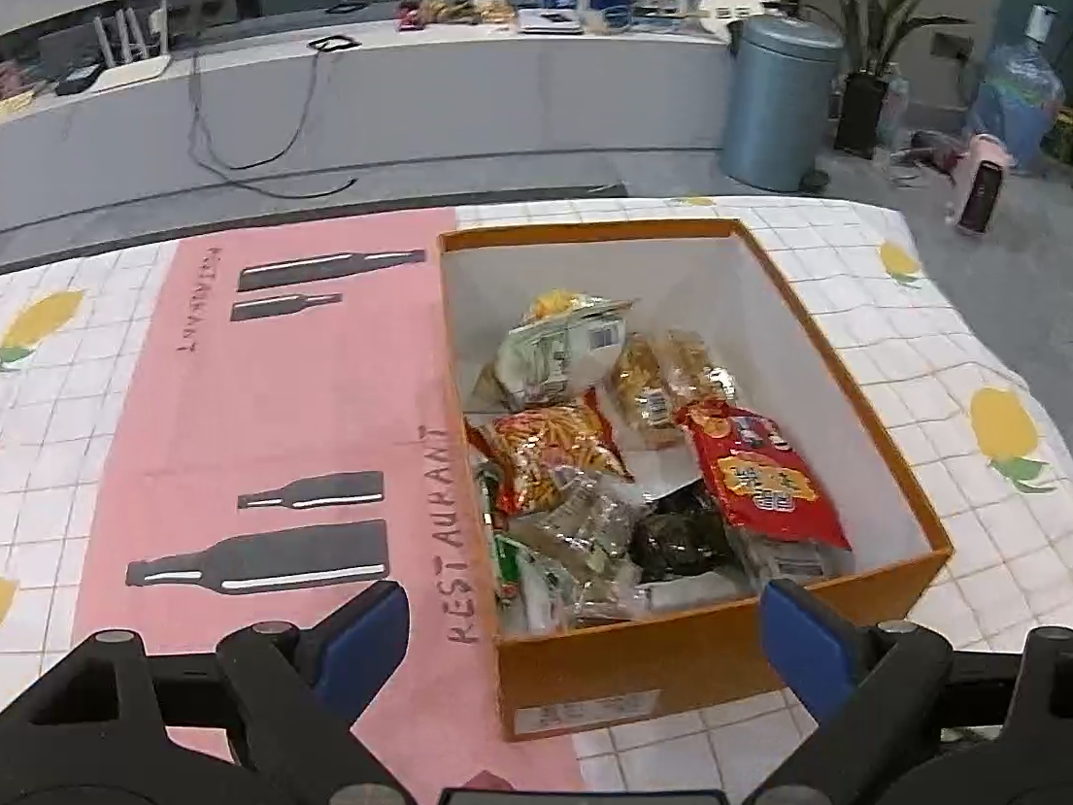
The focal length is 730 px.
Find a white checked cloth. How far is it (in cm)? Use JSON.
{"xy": [998, 394], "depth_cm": 52.4}
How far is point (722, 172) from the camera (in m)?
1.631
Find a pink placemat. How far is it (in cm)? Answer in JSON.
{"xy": [270, 452], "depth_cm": 44.5}
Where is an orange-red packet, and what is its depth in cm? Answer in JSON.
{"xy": [552, 452], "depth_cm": 40.9}
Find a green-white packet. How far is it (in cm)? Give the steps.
Location: (561, 346)
Edge pixels: (497, 382), (627, 327)
Size in pixels = sqrt((627 - 497)^2 + (382 - 327)^2) = 141 px
Real size: about 8.8 cm
Depth = focal length * real size / size in pixels = 730 * 8.8 / 141 = 45.6 cm
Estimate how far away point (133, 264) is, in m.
0.592
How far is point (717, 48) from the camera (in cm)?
149.0
